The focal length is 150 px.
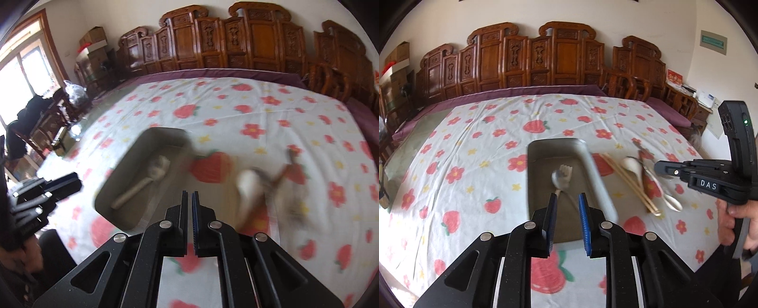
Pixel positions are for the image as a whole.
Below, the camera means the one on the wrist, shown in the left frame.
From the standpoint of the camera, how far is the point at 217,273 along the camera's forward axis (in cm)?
15.2

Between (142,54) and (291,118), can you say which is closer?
(291,118)

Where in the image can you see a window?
(23, 71)

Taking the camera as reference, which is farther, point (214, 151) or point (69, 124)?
point (69, 124)

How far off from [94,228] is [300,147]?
47.3 centimetres

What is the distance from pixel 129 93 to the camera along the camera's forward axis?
0.718m

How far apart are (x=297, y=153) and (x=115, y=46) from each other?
222.6 centimetres

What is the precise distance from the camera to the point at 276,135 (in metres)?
0.288

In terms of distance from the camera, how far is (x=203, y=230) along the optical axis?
0.078 m

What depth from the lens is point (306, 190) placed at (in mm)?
191

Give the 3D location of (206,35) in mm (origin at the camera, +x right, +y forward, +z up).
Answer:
(153, 910, 1073)

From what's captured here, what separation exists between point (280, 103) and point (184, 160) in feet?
1.199

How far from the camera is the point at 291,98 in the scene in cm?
37.9

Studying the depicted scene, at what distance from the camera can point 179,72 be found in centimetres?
114.1

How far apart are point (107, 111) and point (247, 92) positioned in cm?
63.7

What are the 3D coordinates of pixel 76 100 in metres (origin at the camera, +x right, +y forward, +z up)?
(-1.407, 1.317, 0.749)

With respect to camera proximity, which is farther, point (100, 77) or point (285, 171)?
point (100, 77)

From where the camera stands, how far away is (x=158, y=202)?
195mm
